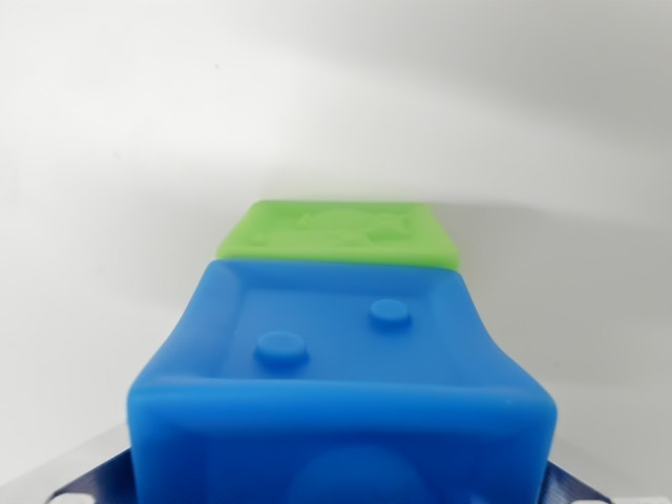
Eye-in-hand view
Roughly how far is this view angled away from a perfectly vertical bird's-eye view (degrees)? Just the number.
16
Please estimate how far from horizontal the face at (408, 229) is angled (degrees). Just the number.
87
